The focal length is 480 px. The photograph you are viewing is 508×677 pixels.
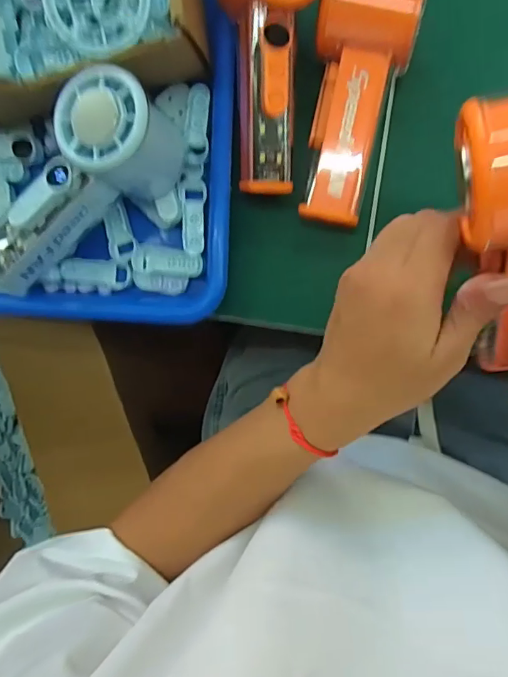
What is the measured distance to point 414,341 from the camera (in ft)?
0.713

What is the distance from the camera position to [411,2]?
0.263 meters

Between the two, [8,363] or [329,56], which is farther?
[8,363]

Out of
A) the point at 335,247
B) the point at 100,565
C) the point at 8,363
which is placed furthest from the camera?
the point at 8,363

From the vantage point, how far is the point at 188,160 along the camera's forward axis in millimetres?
326

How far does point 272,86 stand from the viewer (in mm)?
277

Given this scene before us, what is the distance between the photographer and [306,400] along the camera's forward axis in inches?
10.17

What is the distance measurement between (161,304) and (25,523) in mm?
647

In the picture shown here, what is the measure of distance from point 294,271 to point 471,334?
0.156 m

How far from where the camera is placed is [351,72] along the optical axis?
285 millimetres

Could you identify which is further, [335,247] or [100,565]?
[335,247]

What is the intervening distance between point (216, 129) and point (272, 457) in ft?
0.690

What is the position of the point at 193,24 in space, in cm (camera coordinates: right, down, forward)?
(-3.3, -17.6, 27.4)

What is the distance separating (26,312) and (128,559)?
18.0 cm

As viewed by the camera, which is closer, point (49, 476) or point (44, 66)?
point (44, 66)

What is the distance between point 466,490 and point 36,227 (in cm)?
35.1

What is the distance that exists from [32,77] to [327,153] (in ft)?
0.575

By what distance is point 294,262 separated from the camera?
1.127 ft

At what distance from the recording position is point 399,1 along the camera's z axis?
264 millimetres

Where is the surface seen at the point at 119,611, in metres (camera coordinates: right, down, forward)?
(-0.064, 0.133, 0.236)

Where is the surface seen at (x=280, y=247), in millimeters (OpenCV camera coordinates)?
(20, -64, 340)

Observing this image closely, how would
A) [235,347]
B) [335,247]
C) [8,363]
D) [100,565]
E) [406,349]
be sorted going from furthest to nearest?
1. [8,363]
2. [235,347]
3. [335,247]
4. [100,565]
5. [406,349]

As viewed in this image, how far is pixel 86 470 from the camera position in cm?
64.5
